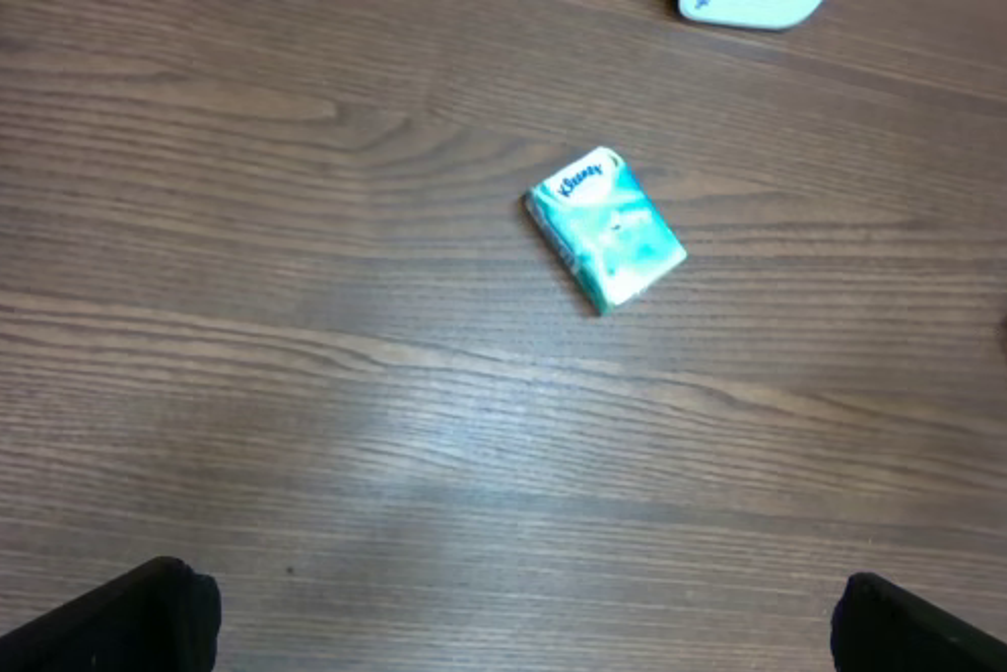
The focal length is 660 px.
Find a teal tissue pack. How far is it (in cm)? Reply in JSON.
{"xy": [608, 230], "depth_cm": 33.7}
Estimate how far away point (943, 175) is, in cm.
42.6
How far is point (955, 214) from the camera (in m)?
0.42
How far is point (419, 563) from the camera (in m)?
0.32
